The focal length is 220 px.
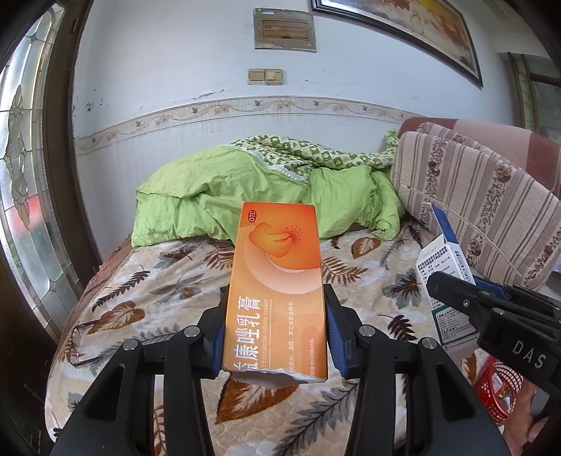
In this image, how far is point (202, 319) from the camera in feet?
0.28

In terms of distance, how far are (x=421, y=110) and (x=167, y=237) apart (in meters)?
1.67

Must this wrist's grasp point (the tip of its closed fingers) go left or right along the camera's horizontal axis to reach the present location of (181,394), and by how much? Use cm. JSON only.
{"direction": "left", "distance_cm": 2.8}

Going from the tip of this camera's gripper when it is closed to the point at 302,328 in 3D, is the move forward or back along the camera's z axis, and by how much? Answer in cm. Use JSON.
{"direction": "back", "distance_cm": 4.2}

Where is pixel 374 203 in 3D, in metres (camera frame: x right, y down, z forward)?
(0.398, -0.125, 0.834)

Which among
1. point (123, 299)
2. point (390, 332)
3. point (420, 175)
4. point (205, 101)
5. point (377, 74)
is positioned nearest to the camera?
point (390, 332)

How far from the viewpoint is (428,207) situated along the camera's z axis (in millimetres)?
665

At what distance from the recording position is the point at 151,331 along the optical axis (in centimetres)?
37.7

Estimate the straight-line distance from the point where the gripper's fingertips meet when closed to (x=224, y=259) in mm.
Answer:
556

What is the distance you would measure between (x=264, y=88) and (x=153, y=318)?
3.374ft

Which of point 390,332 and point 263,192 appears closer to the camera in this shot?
point 390,332

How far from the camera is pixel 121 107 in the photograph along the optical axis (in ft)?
2.36

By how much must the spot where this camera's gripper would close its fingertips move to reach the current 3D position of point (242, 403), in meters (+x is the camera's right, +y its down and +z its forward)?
(-0.058, 0.227, 0.122)

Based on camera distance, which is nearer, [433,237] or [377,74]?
[433,237]

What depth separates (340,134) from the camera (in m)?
1.03

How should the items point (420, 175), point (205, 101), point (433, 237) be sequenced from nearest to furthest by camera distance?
1. point (420, 175)
2. point (433, 237)
3. point (205, 101)

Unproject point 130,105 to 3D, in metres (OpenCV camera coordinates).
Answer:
(-0.739, -0.631, 0.732)

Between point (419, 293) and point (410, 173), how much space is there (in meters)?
0.49

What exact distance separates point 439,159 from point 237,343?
2.656ft

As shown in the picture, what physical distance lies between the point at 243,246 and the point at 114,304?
567mm

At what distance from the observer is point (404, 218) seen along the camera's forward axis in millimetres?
863

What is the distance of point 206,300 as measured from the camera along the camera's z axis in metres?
0.48

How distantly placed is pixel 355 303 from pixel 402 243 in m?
0.39

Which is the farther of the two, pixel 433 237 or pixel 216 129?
pixel 216 129

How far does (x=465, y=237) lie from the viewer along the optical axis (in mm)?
521

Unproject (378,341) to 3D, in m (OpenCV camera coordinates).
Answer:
(0.037, 0.041, 0.068)

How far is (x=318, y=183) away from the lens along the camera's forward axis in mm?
823
